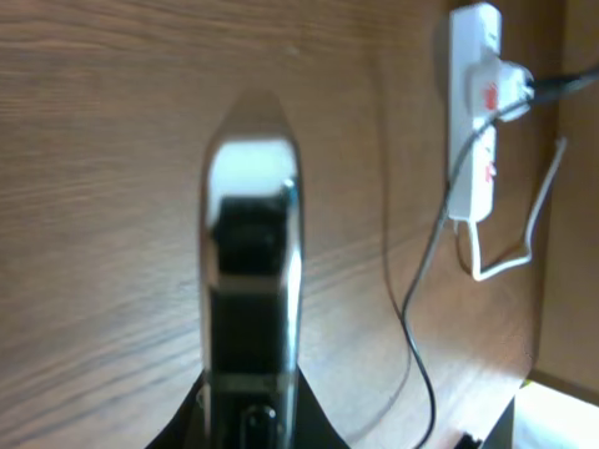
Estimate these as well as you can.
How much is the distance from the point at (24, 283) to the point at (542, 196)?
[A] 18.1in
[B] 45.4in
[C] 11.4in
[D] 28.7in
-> [D]
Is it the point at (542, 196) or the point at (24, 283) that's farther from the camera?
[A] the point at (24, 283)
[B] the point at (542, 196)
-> [B]
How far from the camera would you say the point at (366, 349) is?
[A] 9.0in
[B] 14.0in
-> [B]
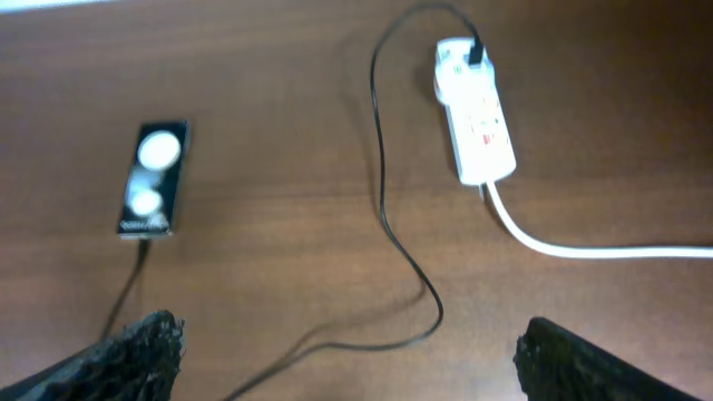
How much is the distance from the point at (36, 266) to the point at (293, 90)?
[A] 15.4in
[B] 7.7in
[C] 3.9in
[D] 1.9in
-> [A]
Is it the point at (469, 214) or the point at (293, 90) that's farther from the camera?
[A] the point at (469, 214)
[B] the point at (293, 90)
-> [B]
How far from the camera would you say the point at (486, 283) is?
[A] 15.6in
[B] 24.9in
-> [A]
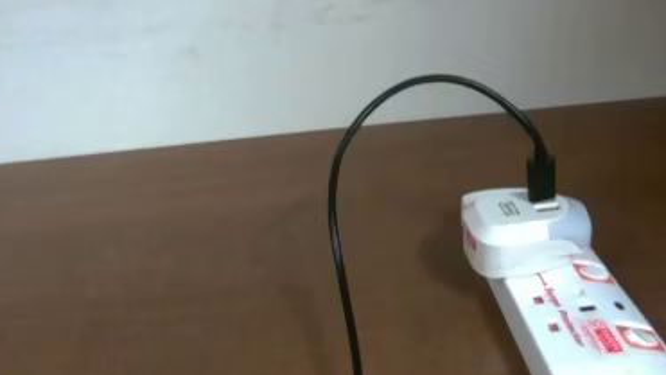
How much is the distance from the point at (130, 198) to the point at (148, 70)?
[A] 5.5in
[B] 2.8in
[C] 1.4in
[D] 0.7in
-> [A]
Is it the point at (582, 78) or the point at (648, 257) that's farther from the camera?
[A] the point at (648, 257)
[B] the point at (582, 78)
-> [B]
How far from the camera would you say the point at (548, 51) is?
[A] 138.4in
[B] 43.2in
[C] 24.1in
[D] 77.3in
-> [C]
